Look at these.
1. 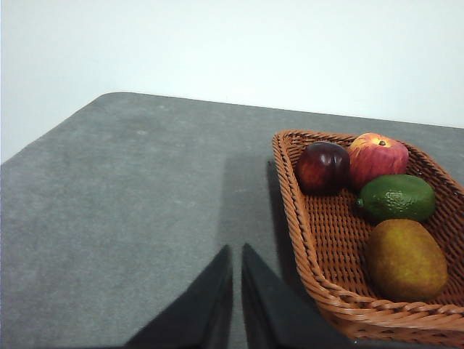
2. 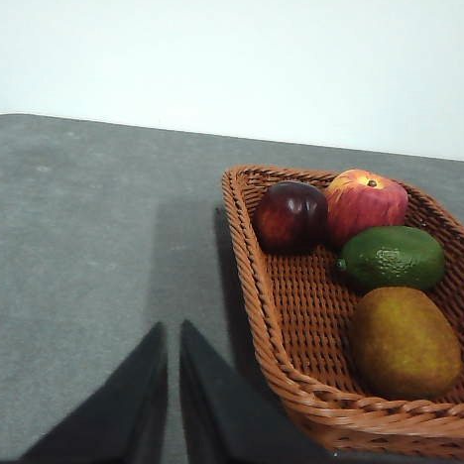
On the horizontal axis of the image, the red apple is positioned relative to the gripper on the right.
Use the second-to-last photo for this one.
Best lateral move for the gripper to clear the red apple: left.
